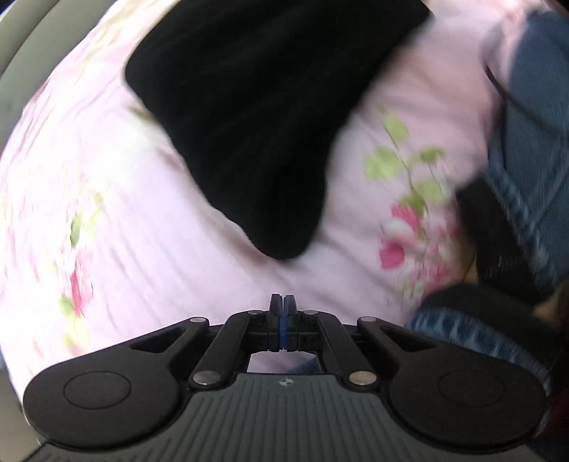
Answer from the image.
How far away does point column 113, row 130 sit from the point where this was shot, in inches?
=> 11.6in
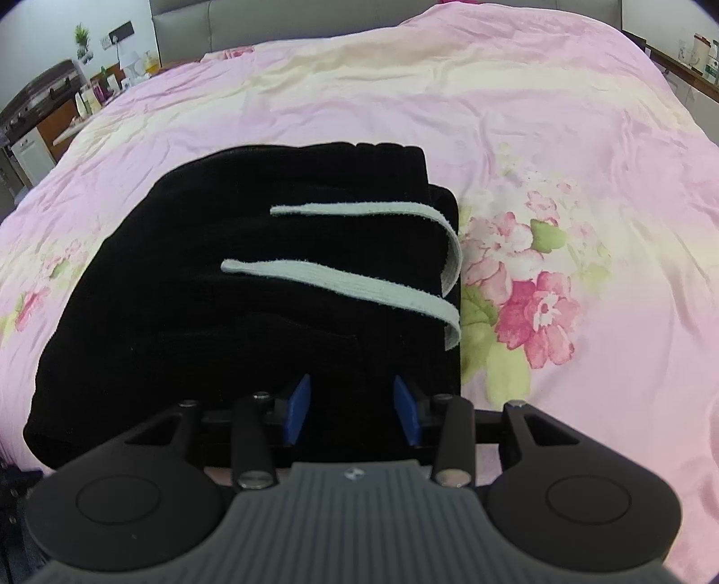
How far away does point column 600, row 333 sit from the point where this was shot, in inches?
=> 7.8in
